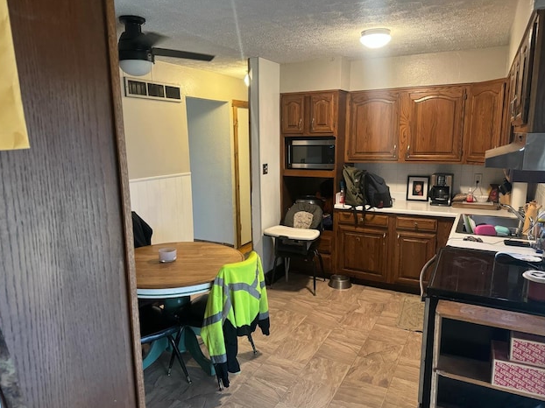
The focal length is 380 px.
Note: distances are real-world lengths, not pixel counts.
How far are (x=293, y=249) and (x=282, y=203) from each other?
682mm

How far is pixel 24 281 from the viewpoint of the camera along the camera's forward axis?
2.44 ft

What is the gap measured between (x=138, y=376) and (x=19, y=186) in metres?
0.58

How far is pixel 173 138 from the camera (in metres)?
4.05

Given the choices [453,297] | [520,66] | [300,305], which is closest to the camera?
[453,297]

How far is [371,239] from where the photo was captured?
395 centimetres

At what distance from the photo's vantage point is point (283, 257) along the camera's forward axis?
407 centimetres

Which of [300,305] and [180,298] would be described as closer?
[180,298]

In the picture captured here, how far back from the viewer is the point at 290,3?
2308 mm

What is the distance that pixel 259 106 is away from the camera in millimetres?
3924

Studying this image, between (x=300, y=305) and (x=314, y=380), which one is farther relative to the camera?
(x=300, y=305)

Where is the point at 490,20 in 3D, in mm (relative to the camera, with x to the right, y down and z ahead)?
(1542, -1300, 2707)

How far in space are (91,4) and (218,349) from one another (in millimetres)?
1930

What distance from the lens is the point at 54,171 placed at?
2.56 ft

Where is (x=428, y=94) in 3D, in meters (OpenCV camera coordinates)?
(1.54, -1.08, 3.79)

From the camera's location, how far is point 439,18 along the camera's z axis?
265 centimetres

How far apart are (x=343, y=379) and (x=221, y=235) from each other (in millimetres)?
3190

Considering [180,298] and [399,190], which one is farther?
[399,190]

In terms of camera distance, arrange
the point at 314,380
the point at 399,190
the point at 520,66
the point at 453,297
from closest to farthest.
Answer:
the point at 453,297, the point at 520,66, the point at 314,380, the point at 399,190

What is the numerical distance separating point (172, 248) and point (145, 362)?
814mm

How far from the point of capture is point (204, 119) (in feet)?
16.9

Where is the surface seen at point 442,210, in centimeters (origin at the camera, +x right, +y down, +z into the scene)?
(165, 6, 369)

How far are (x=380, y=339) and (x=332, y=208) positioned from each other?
159 centimetres
